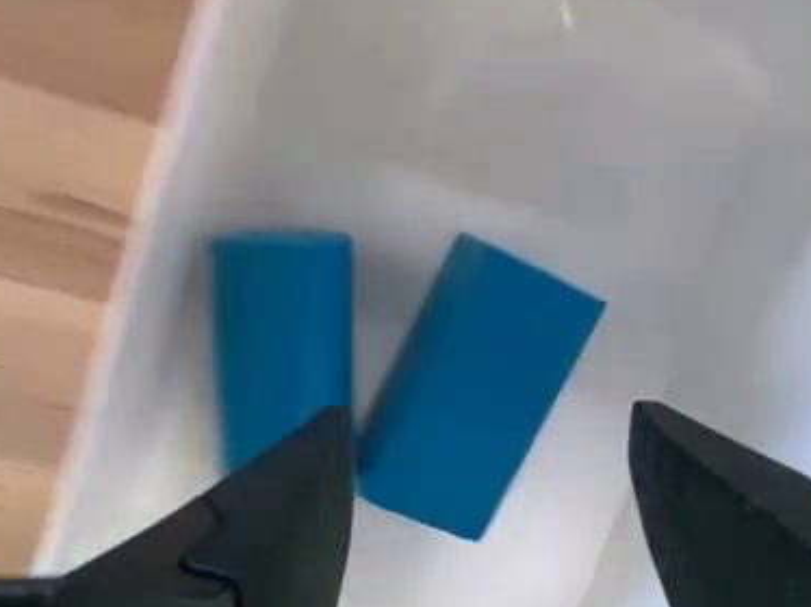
To fix the centring error on the white bin seen at 770,124, should the camera be rotated left or right? -> Right
Reading the photo right to left like a line of Arabic text, do you come to the white bin seen at 770,124 after or before the photo's centre? -> Before
